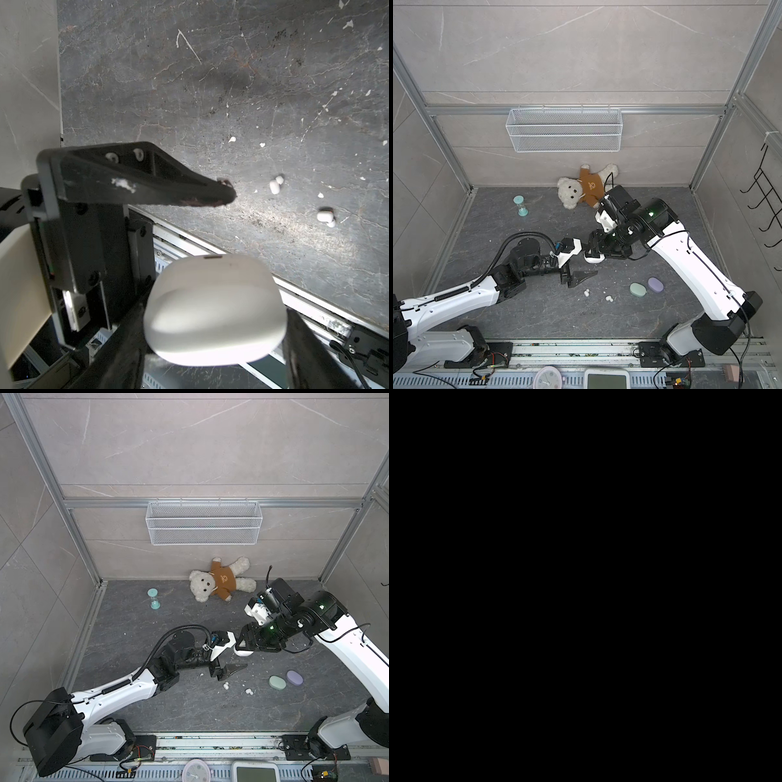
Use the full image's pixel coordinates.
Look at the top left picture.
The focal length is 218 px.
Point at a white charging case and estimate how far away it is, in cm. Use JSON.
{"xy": [213, 303], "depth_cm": 8.7}
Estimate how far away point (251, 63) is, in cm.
32.7
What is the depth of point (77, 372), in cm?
51.1
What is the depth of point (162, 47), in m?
0.391
